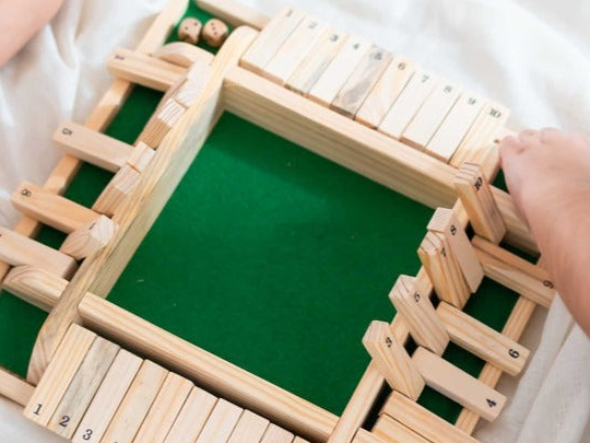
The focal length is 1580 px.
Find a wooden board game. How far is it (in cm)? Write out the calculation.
Location: (291, 217)
Opposite edges: (55, 138), (492, 418)
Span in the image = √((492 − 55)² + (418 − 138)²) = 519 px
True span ≈ 34.9 cm
Depth = focal length × true span ÷ span in the image = 1580 × 34.9 ÷ 519 = 106.2 cm
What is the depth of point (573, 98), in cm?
114.3
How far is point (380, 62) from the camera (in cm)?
111.6
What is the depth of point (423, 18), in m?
1.18
